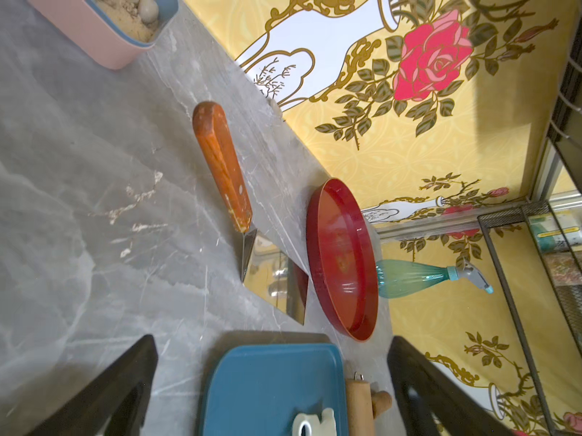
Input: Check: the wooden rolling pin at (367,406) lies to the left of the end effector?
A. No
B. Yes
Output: A.
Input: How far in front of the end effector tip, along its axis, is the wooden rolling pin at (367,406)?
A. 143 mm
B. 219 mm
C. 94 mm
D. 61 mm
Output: A.
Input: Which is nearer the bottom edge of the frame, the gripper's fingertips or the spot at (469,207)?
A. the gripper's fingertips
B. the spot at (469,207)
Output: A.
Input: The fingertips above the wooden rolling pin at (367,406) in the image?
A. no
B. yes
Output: B.
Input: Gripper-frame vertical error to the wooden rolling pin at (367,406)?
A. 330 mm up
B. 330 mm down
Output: B.
